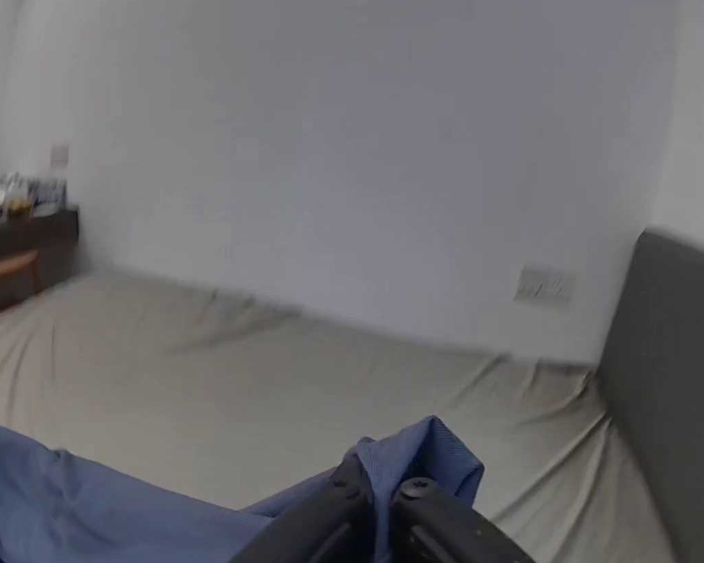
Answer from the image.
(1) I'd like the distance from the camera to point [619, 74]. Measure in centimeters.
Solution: Its depth is about 85.7 centimeters.
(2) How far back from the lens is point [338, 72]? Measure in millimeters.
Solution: I'd estimate 1101 millimeters.
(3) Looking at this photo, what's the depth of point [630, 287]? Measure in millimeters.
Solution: Roughly 929 millimeters from the viewpoint.
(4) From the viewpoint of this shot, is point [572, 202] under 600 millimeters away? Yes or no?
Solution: no
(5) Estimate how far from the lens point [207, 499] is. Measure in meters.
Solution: About 0.576 meters.
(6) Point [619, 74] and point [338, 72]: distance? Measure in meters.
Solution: I get 0.861 meters.
